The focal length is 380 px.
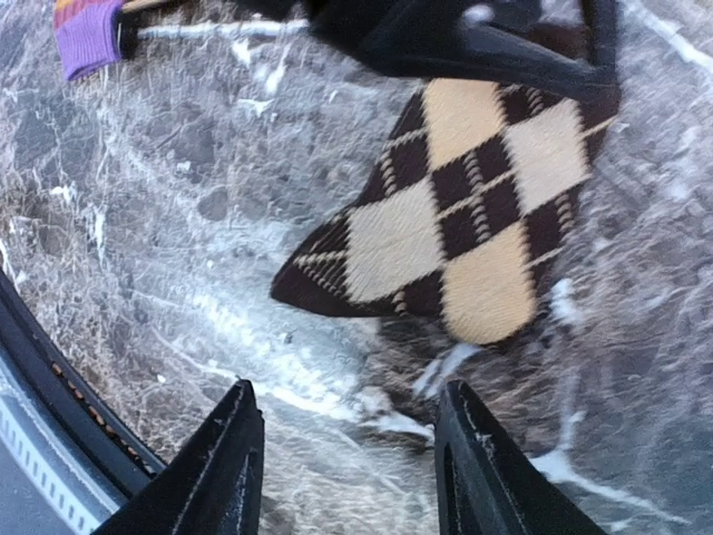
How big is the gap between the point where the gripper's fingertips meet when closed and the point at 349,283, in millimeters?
56

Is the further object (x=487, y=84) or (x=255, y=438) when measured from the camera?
(x=487, y=84)

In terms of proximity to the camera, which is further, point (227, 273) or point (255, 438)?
point (227, 273)

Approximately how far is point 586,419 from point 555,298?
2.14 inches

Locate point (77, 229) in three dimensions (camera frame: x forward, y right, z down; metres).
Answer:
(0.186, -0.158, -0.023)

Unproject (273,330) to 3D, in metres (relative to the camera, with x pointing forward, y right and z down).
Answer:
(0.157, -0.030, 0.026)

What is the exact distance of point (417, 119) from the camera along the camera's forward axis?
0.14m

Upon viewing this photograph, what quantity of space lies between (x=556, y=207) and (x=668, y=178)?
0.07 metres

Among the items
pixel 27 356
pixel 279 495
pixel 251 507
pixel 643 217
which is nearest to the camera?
pixel 251 507

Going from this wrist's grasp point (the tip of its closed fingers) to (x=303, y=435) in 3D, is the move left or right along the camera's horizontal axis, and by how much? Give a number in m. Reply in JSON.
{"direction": "left", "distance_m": 0.019}

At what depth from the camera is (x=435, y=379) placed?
0.468 feet

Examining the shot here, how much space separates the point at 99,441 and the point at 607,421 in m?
0.26

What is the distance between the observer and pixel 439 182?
13.3 centimetres

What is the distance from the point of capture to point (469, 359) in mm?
140

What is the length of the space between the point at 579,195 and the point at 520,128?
3.4 cm

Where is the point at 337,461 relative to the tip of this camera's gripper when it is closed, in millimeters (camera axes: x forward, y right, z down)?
(68, -5, 53)

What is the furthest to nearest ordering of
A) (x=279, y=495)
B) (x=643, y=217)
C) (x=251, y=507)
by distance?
(x=279, y=495) > (x=643, y=217) > (x=251, y=507)

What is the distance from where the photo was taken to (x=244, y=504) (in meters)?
0.07

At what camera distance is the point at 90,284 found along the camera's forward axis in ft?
0.59

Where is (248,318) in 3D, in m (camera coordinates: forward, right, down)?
(0.160, -0.041, 0.021)

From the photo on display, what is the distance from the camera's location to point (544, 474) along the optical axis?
0.428 feet

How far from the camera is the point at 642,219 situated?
0.13 metres

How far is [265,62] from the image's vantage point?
16.5cm

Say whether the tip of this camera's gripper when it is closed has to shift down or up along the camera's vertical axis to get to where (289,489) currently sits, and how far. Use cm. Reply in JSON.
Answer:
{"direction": "down", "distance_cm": 7.1}

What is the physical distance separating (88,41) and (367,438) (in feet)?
0.88

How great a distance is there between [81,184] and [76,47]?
0.09 metres
